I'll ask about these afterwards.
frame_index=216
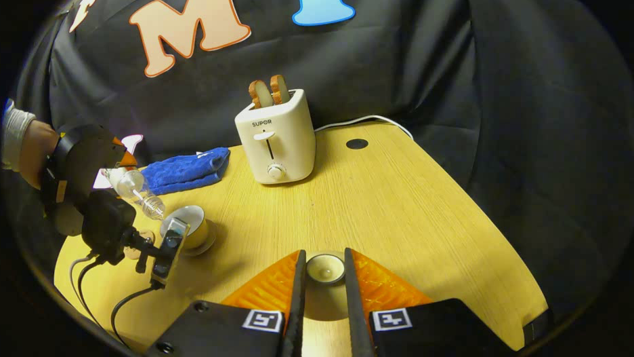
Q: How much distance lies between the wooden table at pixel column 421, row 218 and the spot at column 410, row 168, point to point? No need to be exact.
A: 148 millimeters.
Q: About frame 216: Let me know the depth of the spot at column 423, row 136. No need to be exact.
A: 623 millimeters.
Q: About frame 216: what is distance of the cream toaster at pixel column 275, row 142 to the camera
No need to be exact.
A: 381 millimeters.
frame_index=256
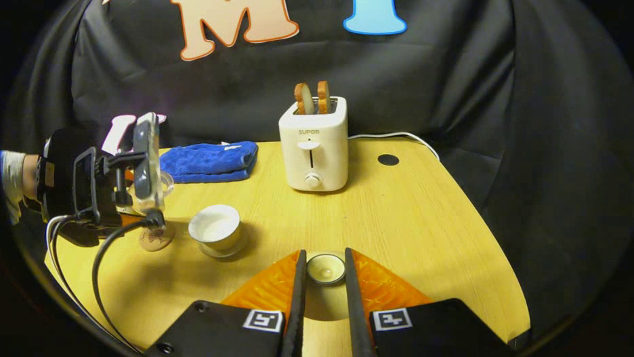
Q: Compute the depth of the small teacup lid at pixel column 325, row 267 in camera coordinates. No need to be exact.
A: 137 millimeters.
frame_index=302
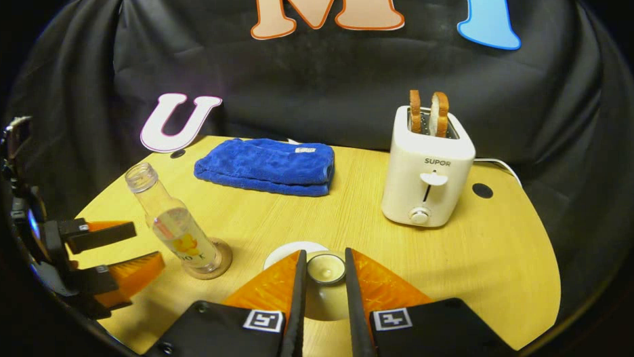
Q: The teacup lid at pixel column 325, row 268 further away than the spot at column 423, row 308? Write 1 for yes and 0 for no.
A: 1
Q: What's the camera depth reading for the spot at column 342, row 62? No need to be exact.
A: 467 millimeters.
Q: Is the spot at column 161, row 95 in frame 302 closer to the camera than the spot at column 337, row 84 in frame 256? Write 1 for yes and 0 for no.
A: 0
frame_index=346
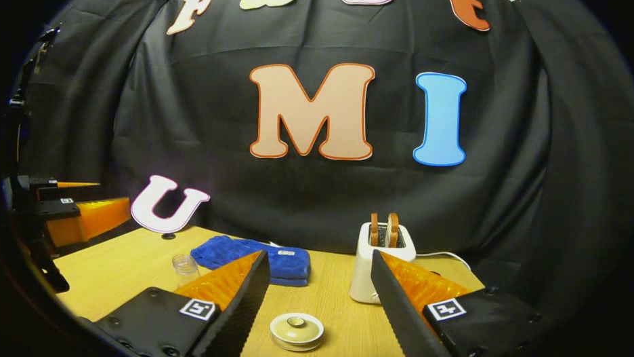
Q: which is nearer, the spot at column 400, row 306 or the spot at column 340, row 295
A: The spot at column 400, row 306.
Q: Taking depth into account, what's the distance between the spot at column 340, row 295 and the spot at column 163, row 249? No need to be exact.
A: 539 millimeters.
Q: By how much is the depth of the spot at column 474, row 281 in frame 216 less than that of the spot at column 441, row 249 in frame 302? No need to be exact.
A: 126 millimeters.
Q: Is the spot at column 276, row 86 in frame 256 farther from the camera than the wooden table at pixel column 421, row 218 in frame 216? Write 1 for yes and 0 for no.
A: 1
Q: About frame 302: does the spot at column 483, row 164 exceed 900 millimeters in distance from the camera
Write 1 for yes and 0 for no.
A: 0
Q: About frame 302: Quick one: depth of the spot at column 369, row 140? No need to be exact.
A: 577 millimeters.
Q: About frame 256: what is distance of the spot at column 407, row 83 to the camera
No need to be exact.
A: 501 millimeters.
